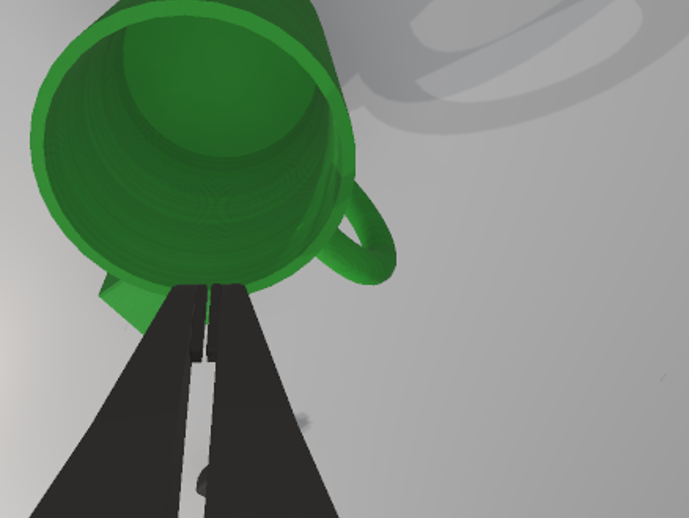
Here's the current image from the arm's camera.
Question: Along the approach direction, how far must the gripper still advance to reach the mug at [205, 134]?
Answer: ~9.0 cm

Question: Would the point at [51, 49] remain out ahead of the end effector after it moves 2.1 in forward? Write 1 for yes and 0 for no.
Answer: 1

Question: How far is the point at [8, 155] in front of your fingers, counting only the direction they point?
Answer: ~9.7 cm

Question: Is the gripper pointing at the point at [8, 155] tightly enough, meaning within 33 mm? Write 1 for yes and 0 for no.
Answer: 0

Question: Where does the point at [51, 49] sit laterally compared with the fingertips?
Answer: 5.8 cm left

